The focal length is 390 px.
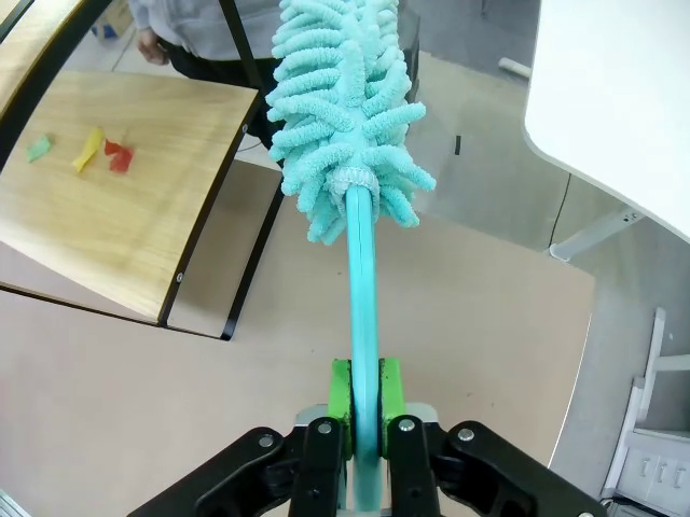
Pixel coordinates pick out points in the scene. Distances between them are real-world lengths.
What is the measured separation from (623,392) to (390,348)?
1.38 m

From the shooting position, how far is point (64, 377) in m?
0.40

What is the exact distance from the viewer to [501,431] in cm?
38.1

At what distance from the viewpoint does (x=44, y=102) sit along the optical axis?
1.012ft

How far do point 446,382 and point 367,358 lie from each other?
298mm

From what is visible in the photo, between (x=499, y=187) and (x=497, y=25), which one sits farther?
(x=497, y=25)

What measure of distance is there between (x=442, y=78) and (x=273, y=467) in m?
1.64

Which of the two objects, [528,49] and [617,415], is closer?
[617,415]

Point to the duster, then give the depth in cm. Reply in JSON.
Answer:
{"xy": [345, 109], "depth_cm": 14.8}

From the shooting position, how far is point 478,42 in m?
1.49

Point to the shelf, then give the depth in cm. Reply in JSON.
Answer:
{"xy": [128, 227], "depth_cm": 27.0}

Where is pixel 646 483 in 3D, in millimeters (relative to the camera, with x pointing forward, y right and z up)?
(954, 1125, -798)

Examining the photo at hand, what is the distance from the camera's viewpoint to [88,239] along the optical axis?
10.62 inches

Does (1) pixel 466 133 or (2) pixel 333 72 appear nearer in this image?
(2) pixel 333 72

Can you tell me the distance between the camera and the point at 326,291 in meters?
0.42

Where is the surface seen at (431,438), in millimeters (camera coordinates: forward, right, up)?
(101, 25, -48)

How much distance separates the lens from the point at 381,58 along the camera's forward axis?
154 millimetres

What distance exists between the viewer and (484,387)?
39.2cm

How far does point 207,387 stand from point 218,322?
7.4 cm
